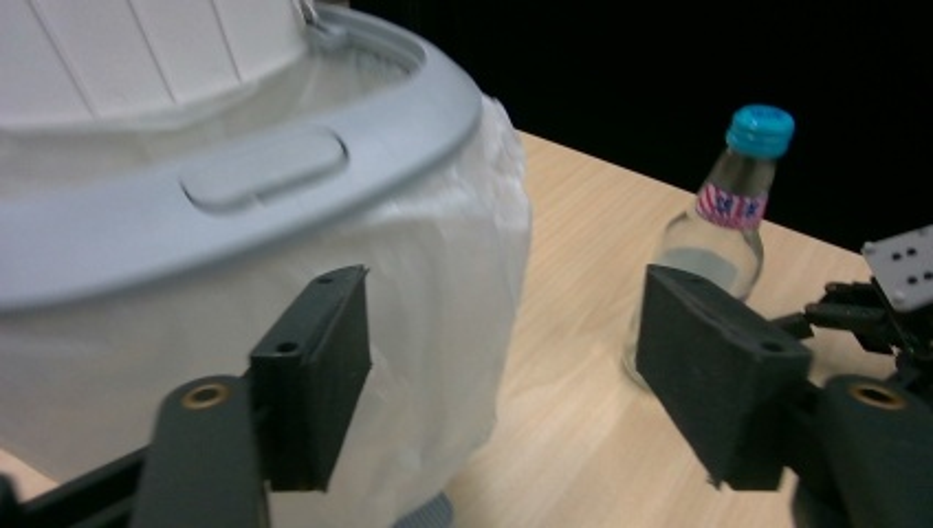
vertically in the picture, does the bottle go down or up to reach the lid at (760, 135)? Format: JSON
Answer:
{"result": "up"}
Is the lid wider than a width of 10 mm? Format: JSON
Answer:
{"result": true}
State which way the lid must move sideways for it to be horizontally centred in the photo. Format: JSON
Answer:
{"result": "left"}
